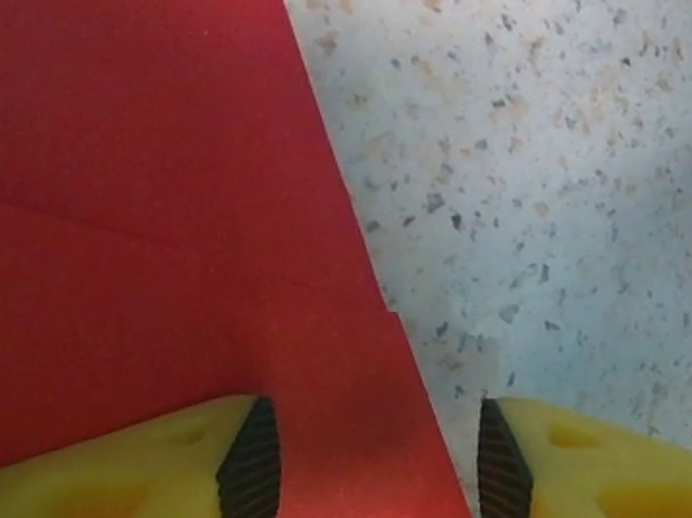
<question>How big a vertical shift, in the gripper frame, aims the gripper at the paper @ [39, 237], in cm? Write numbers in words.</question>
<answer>up: three centimetres</answer>
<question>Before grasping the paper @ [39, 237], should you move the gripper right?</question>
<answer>no</answer>
